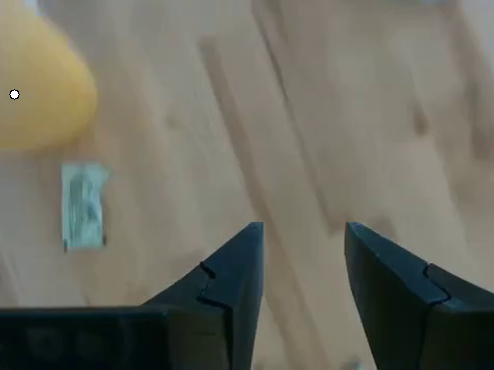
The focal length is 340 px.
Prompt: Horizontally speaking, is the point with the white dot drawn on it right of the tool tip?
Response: Nope.

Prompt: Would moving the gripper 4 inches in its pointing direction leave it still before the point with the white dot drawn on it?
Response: Nope.

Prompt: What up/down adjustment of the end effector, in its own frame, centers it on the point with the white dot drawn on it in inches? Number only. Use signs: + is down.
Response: -1.6

